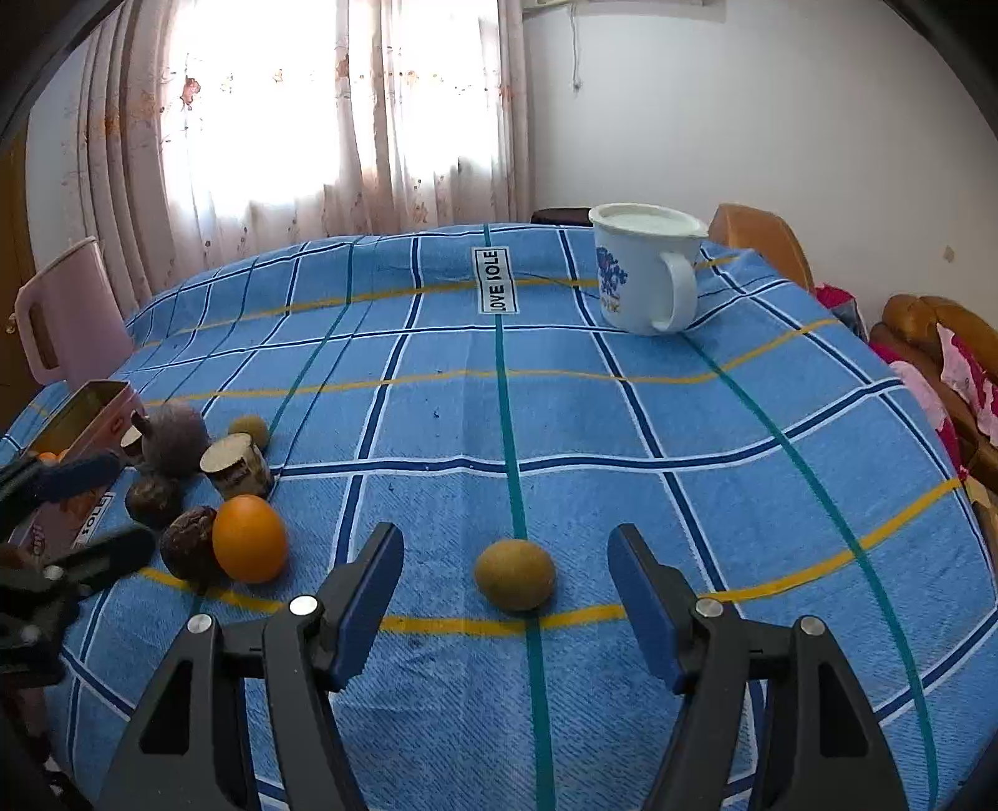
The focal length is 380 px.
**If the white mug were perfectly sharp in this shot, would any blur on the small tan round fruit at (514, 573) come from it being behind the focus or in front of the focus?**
in front of the focus

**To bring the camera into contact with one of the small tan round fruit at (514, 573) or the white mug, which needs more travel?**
the white mug

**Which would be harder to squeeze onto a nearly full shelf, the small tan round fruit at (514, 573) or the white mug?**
the white mug

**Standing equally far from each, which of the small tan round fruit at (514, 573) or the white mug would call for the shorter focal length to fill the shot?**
the white mug

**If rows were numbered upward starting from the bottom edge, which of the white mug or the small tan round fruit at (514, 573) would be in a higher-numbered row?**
the white mug

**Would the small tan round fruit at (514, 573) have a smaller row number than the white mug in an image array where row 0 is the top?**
no

